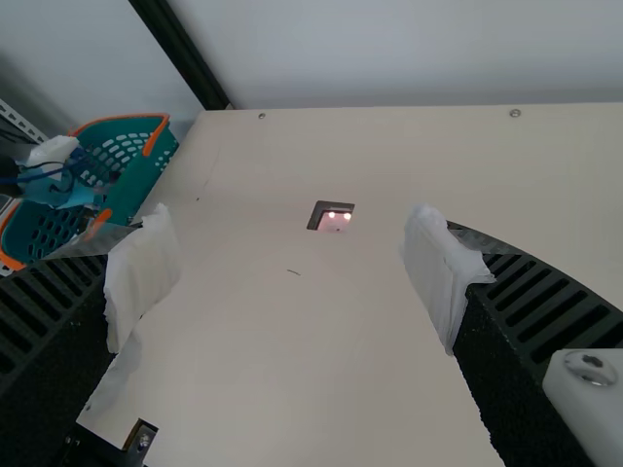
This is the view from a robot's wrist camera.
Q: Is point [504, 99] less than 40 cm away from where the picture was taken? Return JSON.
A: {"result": false}
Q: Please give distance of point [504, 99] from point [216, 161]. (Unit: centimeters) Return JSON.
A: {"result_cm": 50.0}
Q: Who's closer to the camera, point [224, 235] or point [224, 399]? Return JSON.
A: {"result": "point [224, 399]"}
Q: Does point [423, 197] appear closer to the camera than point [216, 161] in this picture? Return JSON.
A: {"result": true}
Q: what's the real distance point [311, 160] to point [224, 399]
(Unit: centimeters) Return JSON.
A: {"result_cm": 37.8}
